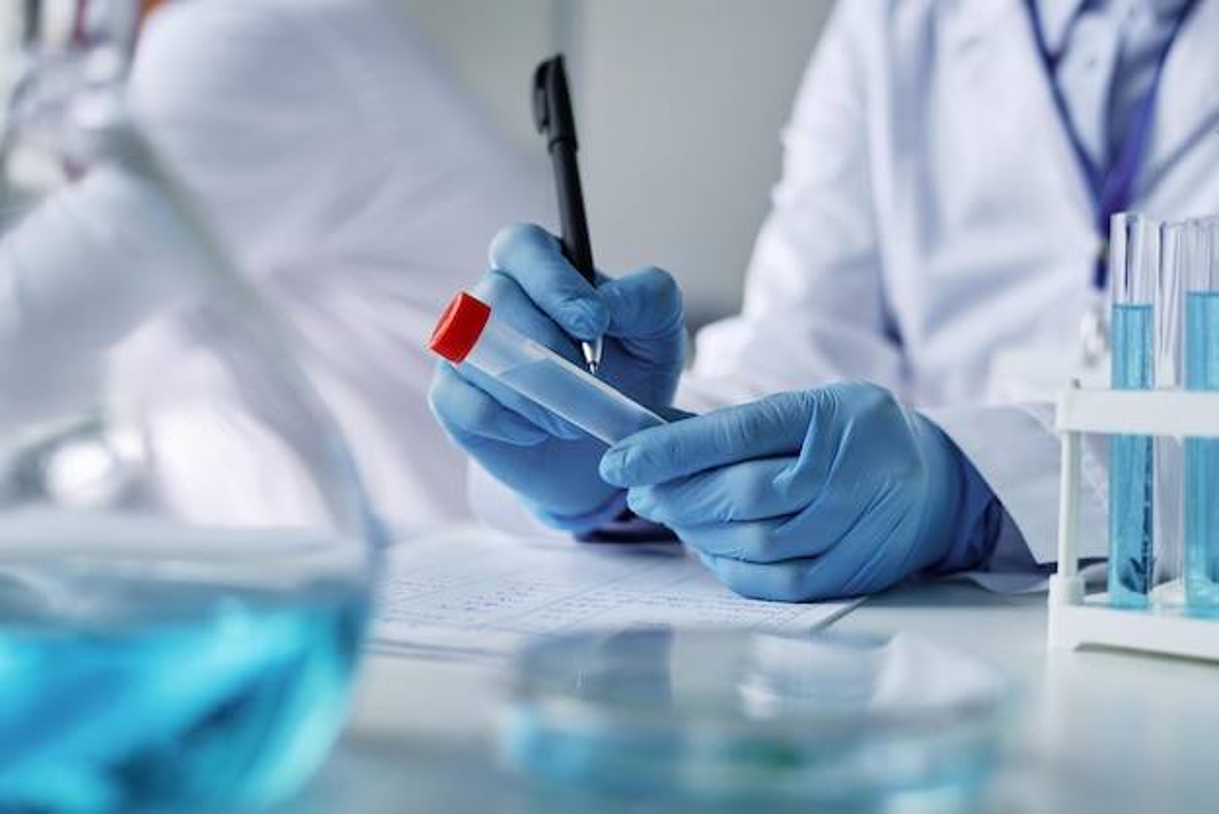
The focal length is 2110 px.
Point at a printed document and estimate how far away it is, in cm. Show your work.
Pixel: (554, 592)
Endpoints: (382, 589), (853, 600)
Size in pixels = sqrt((853 - 382)^2 + (600 - 589)^2) = 471 px
Actual size: about 17.6 cm
Distance from the camera = focal length * actual size / size in pixels = 2110 * 17.6 / 471 = 78.8 cm
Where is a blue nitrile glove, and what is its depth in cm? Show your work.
Pixel: (809, 491)
Endpoints: (602, 472), (999, 511)
Size in pixels = sqrt((999 - 602)^2 + (511 - 472)^2) = 399 px
Actual size: about 15.1 cm
Distance from the camera = focal length * actual size / size in pixels = 2110 * 15.1 / 399 = 79.9 cm
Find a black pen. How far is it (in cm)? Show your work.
Pixel: (565, 176)
Endpoints: (550, 59), (596, 367)
Size in pixels = sqrt((596 - 550)^2 + (367 - 59)^2) = 311 px
Actual size: about 13.2 cm
Distance from the camera = focal length * actual size / size in pixels = 2110 * 13.2 / 311 = 89.6 cm
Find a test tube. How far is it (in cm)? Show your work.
Pixel: (1132, 376)
Endpoints: (1128, 606), (1132, 213)
Size in pixels = sqrt((1132 - 1128)^2 + (606 - 213)^2) = 393 px
Actual size: about 13.3 cm
Distance from the camera = focal length * actual size / size in pixels = 2110 * 13.3 / 393 = 71.4 cm
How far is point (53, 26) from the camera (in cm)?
53.6
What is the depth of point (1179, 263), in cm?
70.3
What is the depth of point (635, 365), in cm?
93.6
